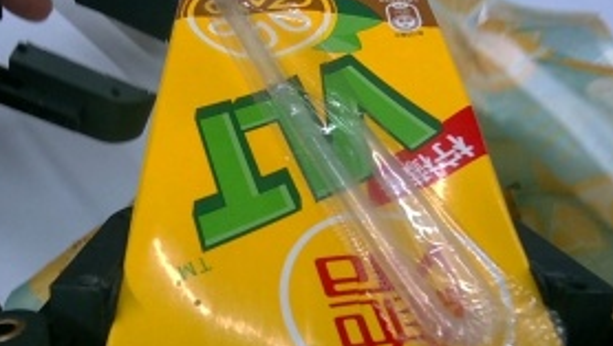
Along the camera's viewing axis, the yellow drink carton at (318,212) is 71 millimetres out.
The real-world distance between the spot at (389,232) and the yellow drink carton at (318,212) is approximately 11 millimetres.
Measured from the camera, the spot at (386,256) is 68 millimetres away.
The distance from the camera to the spot at (14,135) is 237 millimetres.
The camera is separated from the spot at (334,298) by 63 millimetres.
The estimated depth of the spot at (173,84) from the camera is 89 millimetres.
Along the camera's viewing axis, the spot at (453,122) is 87 millimetres out.
The vector from the spot at (334,298) to the spot at (173,84) has a length of 51 millimetres.
